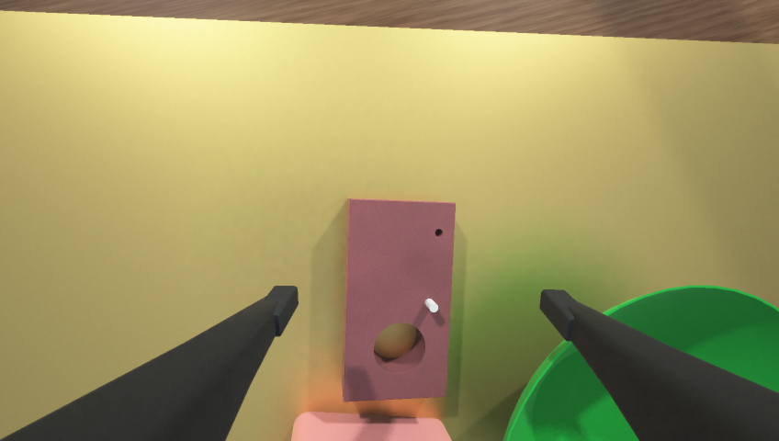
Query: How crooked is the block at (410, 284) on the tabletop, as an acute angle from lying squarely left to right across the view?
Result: 88°.
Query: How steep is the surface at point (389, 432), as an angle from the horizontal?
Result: 90°.
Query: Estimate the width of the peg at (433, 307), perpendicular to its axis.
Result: 0.2 in.
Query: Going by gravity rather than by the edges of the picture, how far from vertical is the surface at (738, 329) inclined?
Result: 39°.
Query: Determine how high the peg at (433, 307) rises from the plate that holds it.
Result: 0.4 in.
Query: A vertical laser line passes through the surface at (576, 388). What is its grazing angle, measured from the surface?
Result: 90°.
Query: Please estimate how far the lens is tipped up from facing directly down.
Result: 10°.
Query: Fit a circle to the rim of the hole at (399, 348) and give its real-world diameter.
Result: 1.1 in.
